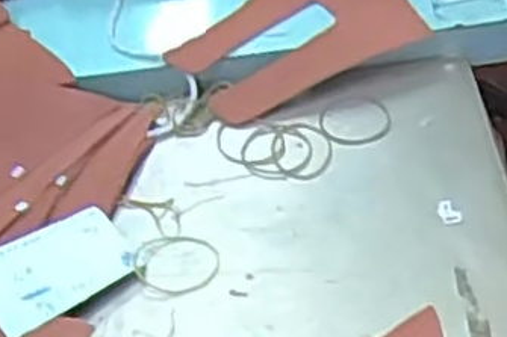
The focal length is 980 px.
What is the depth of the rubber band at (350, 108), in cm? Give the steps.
Opposite edges: (317, 121), (392, 121)
Physical span ≈ 5.0 cm
Apparent span = 392 - 317 = 75 px
Depth = focal length * physical span / apparent span = 980 * 5.0 / 75 = 65.3 cm
